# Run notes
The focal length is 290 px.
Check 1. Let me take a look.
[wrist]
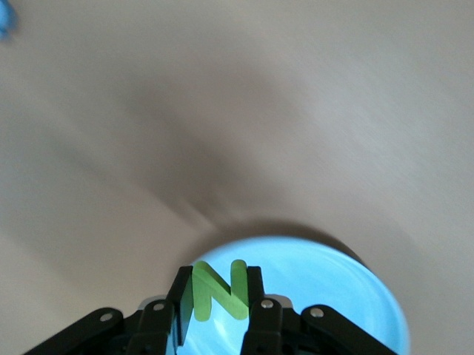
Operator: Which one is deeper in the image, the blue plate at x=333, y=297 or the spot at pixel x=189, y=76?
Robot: The blue plate at x=333, y=297.
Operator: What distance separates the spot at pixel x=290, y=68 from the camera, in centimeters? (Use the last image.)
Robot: 20 cm.
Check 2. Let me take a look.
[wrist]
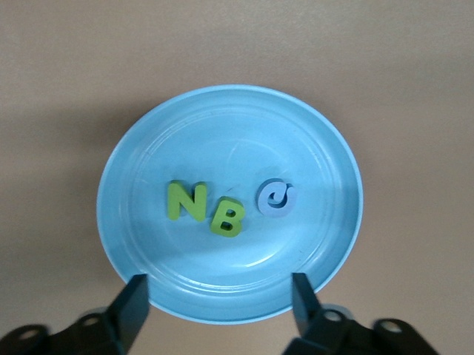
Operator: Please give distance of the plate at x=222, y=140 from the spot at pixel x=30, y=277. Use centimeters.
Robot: 20 cm.
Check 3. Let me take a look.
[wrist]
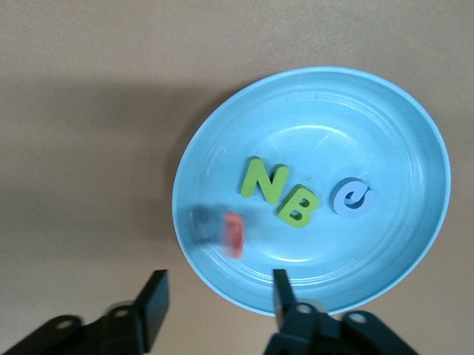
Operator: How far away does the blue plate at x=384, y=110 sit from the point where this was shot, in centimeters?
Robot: 20 cm.
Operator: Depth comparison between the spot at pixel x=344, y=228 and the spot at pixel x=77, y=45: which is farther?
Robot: The spot at pixel x=344, y=228.
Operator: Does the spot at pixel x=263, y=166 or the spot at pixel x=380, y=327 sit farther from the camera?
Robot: The spot at pixel x=263, y=166.
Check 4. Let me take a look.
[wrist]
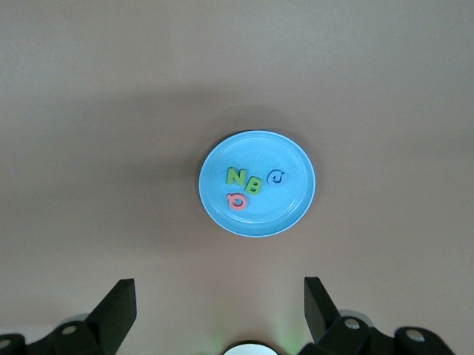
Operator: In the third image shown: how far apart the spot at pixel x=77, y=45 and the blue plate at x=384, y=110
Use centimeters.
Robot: 21 cm.
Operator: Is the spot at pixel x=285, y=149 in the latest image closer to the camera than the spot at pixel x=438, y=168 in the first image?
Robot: No.
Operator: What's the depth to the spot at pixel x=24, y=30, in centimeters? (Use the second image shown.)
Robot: 18 cm.
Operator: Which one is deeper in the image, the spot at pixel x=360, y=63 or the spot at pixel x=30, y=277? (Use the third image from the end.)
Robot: The spot at pixel x=30, y=277.
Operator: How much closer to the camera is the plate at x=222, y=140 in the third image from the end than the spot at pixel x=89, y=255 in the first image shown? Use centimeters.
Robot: 5 cm.
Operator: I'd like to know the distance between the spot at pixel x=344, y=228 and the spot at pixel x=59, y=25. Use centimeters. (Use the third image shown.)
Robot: 25 cm.
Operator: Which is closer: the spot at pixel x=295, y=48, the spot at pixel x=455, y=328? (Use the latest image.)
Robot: The spot at pixel x=295, y=48.
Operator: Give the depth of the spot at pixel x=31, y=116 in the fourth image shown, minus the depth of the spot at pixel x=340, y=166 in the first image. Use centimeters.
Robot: 26 cm.
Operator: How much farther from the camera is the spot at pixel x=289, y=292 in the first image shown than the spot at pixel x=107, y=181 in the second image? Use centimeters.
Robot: 5 cm.
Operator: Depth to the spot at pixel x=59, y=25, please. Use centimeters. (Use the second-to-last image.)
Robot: 18 cm.
